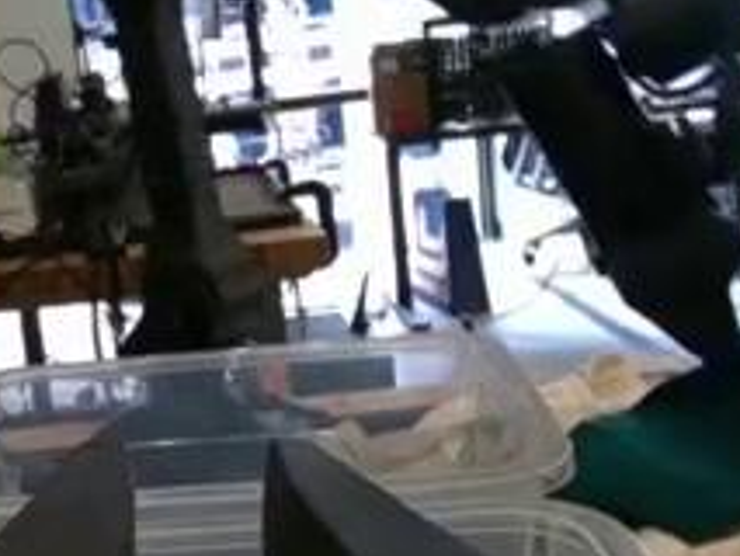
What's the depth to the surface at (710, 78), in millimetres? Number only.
626
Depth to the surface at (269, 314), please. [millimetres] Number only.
788
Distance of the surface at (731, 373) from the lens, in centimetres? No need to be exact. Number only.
67
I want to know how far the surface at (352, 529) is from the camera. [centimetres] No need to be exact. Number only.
8
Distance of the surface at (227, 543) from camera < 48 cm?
Yes.
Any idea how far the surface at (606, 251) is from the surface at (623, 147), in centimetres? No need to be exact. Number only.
6
